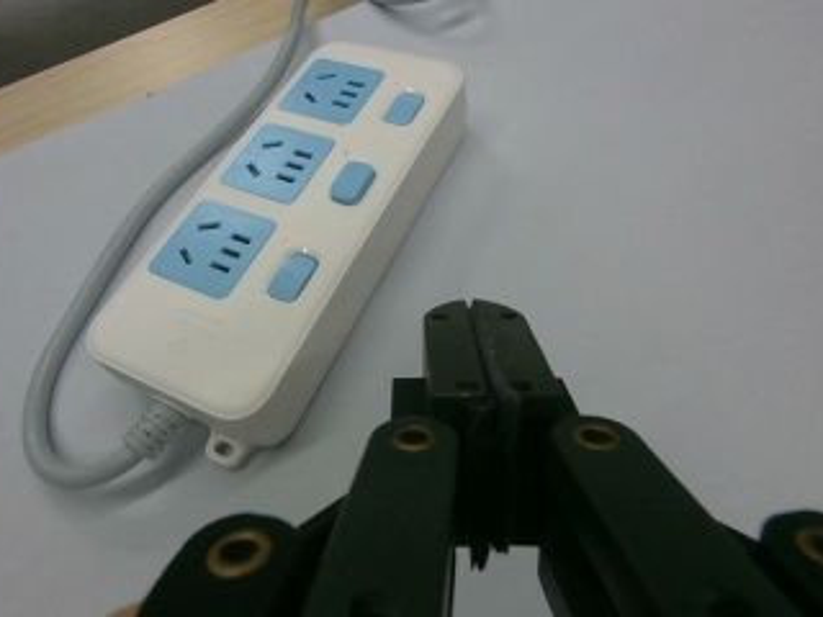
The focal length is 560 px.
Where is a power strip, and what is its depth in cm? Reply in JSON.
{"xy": [222, 327], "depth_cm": 17.5}
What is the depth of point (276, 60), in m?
0.26
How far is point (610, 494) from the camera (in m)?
0.06
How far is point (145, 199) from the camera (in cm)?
24.0
